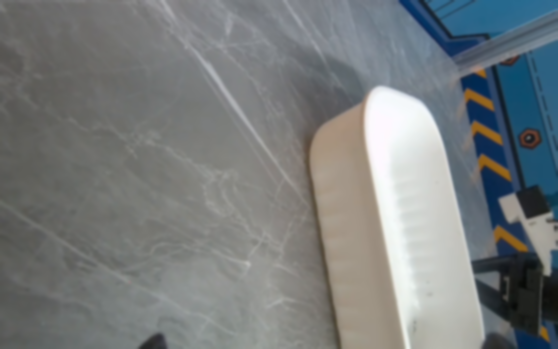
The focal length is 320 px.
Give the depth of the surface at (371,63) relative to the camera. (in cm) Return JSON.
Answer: {"answer_cm": 38.4}
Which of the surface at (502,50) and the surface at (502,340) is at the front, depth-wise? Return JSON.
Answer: {"answer": "surface at (502,340)"}
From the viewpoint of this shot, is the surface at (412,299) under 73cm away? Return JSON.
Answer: {"answer": true}
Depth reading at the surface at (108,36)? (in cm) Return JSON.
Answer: {"answer_cm": 17.8}
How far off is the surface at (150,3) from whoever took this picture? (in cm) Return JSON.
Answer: {"answer_cm": 19.8}
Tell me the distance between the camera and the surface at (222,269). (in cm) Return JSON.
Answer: {"answer_cm": 19.2}
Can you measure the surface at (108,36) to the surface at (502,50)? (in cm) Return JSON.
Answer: {"answer_cm": 83.2}
